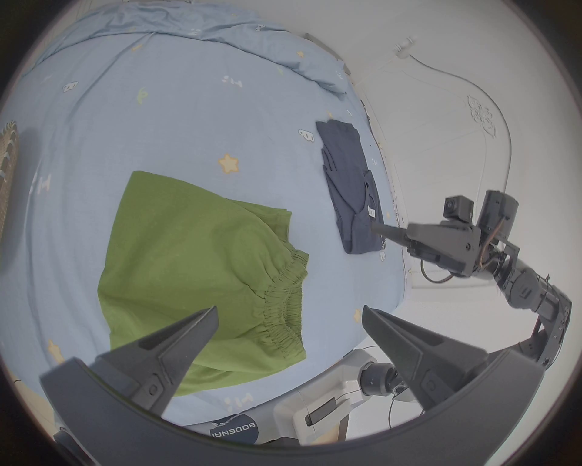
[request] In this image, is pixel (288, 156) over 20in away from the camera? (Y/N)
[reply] N
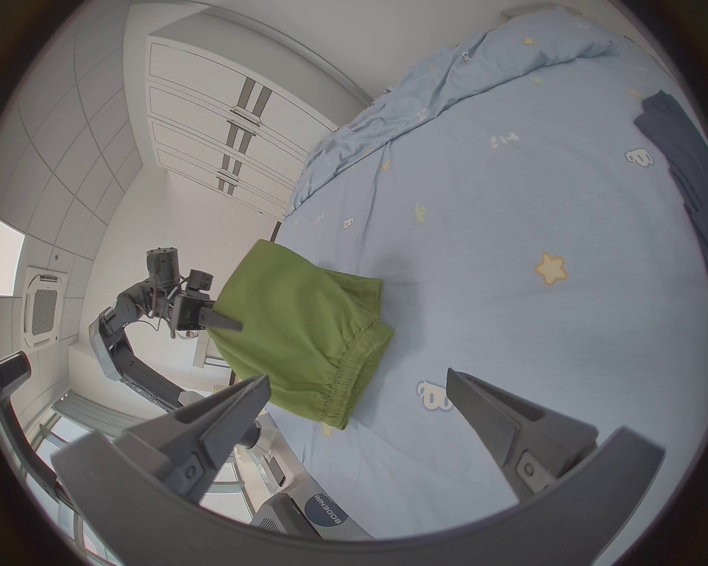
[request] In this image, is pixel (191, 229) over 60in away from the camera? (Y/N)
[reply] Y
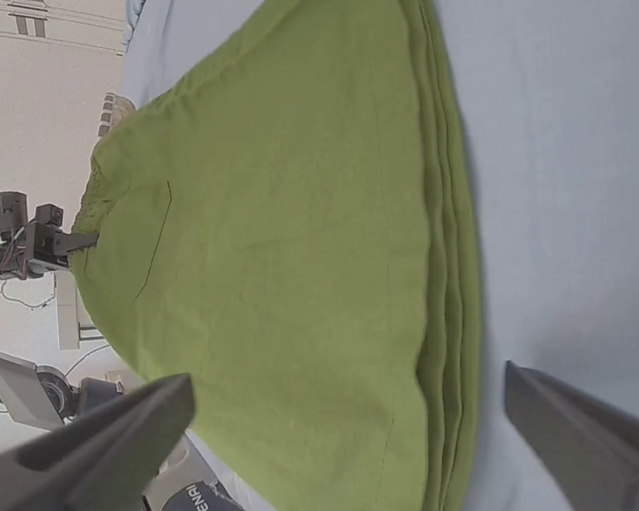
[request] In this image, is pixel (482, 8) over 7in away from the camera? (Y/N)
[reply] N
